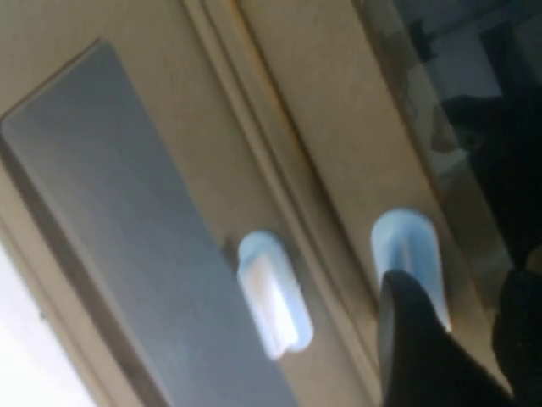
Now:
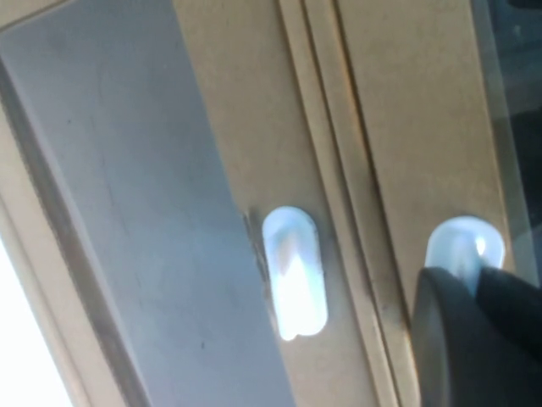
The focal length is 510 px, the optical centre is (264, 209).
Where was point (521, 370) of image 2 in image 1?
on the gripper
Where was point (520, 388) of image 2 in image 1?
on the gripper
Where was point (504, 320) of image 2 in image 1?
on the gripper
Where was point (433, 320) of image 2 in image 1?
on the gripper
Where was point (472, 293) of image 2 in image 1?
on the gripper
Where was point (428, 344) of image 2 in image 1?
on the gripper
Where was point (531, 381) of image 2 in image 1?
on the gripper
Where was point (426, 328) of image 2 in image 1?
on the gripper
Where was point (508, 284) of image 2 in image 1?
on the gripper
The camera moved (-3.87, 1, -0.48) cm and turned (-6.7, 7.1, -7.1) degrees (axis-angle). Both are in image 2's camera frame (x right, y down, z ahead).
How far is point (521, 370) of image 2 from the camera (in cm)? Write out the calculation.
Match in image 1: it moves with the camera, so can't triangulate
Depth ~ 7.4 cm
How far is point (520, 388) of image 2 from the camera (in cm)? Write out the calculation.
Match in image 1: it moves with the camera, so can't triangulate
Depth ~ 6.8 cm
